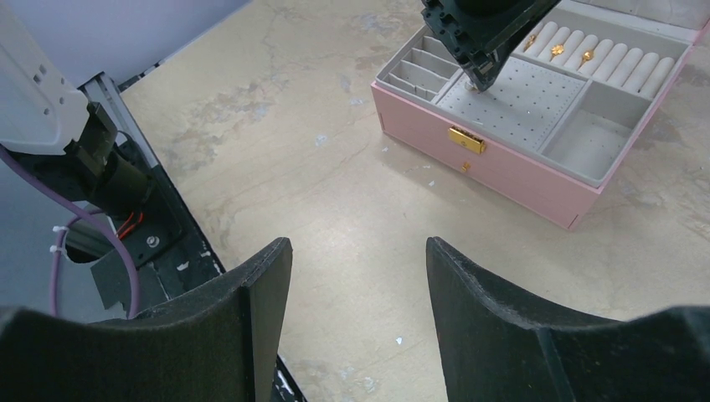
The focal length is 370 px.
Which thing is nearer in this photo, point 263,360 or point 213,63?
point 263,360

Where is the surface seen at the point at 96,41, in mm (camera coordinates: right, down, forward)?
(-423, -265, 573)

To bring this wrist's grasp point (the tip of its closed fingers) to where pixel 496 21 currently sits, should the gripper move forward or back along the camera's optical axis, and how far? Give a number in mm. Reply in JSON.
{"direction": "forward", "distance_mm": 86}

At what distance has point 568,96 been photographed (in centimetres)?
31.8

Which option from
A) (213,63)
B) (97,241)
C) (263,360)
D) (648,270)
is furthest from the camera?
(213,63)

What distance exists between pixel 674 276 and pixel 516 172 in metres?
0.157

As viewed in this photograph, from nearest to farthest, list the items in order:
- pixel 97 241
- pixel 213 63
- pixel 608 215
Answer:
pixel 608 215 < pixel 97 241 < pixel 213 63

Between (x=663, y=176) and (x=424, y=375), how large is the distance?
294mm

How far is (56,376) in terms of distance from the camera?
0.039 m

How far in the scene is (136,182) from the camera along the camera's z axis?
1.409ft

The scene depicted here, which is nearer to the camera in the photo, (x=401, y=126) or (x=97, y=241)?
(x=401, y=126)

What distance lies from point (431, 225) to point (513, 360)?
0.310 metres

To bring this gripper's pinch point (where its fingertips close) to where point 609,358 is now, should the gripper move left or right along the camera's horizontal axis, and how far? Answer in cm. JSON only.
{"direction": "right", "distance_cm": 3.2}

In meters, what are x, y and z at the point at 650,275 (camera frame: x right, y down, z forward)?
(0.248, 0.058, 0.309)

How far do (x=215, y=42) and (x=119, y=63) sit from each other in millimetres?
177

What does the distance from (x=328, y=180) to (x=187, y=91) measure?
0.299m

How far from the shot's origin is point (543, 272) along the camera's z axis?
328mm

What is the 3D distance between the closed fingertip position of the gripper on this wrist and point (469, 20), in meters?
0.186

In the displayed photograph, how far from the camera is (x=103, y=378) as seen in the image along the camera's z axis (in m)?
0.046

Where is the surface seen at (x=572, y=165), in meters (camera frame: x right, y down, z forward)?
(0.186, -0.037, 0.320)

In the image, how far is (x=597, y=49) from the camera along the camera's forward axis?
0.342 metres

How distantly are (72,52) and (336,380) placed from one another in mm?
635

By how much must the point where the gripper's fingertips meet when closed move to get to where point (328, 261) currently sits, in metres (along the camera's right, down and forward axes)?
(-0.033, 0.041, 0.227)

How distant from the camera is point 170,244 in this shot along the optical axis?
0.418m

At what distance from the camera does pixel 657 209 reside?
0.331 m

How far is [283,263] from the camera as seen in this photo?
13.0 cm

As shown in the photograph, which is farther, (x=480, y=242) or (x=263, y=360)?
(x=480, y=242)
